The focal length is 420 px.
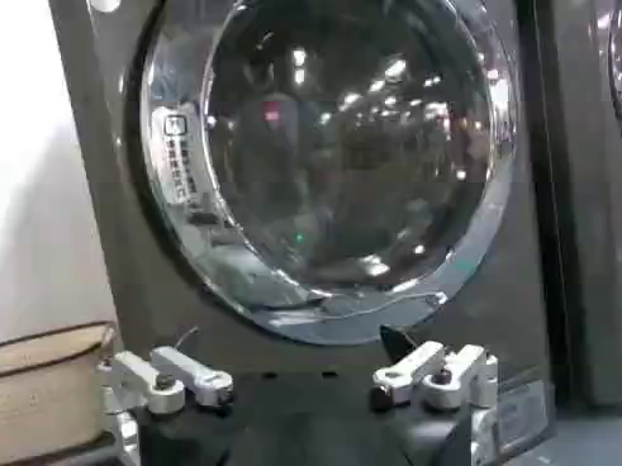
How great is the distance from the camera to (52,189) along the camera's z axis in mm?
1114

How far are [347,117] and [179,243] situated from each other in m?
0.316

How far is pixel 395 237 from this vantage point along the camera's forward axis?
650mm

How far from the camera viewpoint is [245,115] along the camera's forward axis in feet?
1.812

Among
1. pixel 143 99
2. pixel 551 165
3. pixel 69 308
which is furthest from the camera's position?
pixel 69 308

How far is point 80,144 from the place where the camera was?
47.8 centimetres

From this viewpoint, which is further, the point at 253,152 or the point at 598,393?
the point at 598,393

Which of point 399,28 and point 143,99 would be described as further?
point 399,28

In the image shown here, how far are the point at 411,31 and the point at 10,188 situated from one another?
1.075 meters

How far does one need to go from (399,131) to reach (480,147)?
123 millimetres

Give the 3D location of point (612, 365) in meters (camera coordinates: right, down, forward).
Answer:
(0.535, 0.237, 0.788)

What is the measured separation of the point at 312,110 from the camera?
1.976ft

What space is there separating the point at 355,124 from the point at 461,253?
246 millimetres

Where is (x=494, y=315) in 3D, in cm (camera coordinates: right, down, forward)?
(29.6, 13.5, 70.3)

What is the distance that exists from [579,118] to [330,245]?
496 mm

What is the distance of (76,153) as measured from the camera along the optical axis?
3.745 ft

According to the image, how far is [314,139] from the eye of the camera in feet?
1.984

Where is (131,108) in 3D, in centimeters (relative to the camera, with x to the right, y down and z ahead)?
(-20.9, -14.5, 47.0)

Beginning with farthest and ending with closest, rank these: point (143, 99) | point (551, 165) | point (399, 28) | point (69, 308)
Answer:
point (69, 308) > point (551, 165) > point (399, 28) > point (143, 99)

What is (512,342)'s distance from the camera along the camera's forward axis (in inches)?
28.19

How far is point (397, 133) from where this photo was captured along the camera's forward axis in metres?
0.651

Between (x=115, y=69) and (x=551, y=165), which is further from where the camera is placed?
(x=551, y=165)

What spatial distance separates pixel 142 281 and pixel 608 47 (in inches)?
32.45
